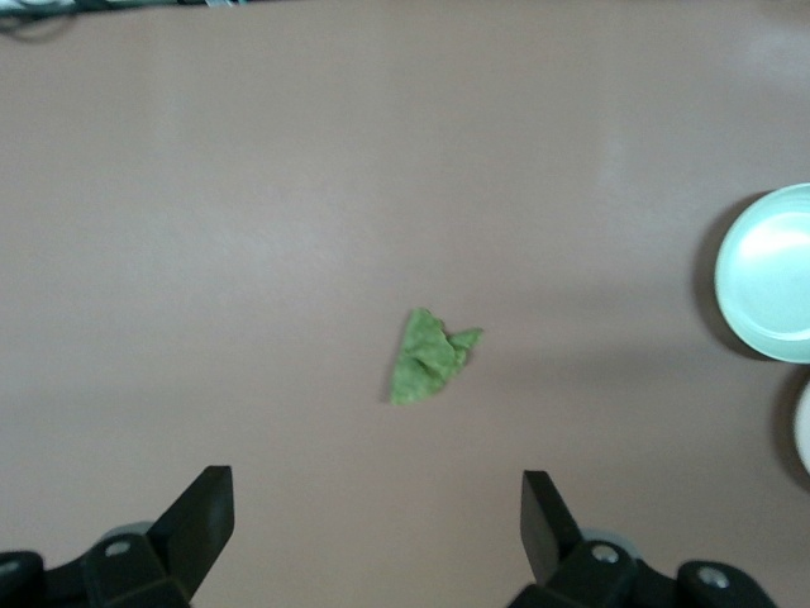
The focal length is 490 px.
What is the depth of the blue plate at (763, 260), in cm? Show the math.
Real span ≈ 17.4 cm
Edges: (762, 198), (762, 352)
Apparent span = 352 - 198 = 154 px
Distance = focal length * real span / apparent span = 490 * 17.4 / 154 = 55.4 cm
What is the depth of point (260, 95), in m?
0.567
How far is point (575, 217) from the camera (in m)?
0.567
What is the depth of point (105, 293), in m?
0.593
